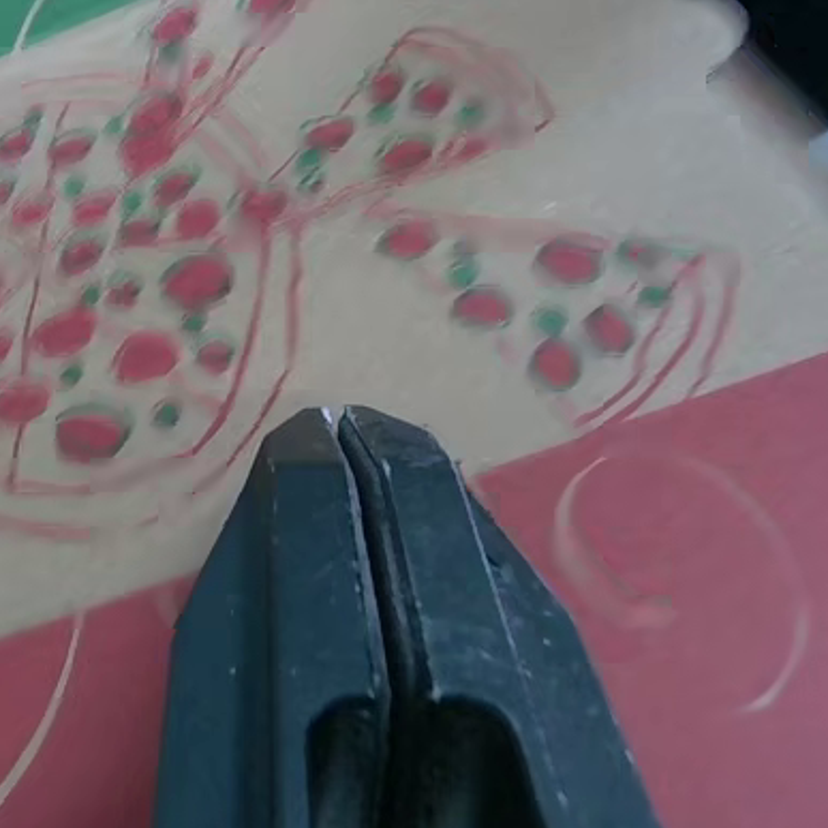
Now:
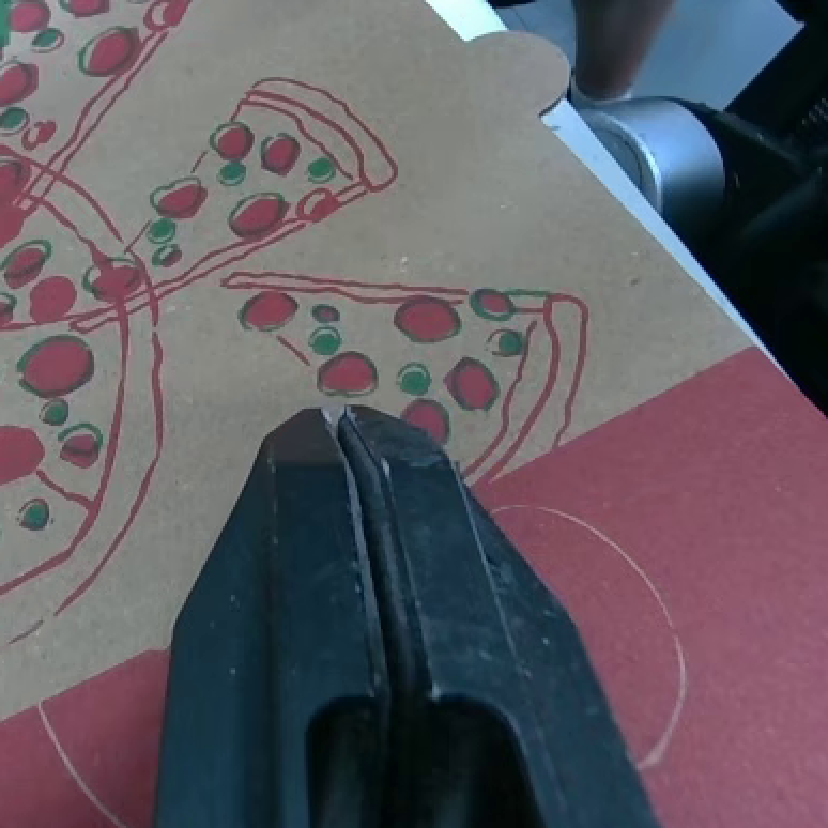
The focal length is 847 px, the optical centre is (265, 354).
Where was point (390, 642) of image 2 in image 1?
on the gripper
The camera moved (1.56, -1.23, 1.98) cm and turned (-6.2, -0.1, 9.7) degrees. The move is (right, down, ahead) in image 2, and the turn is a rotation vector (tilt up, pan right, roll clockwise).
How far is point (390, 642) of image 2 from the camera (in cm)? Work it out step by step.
In image 1: it moves with the camera, so can't triangulate
Depth by eye: about 6.1 cm
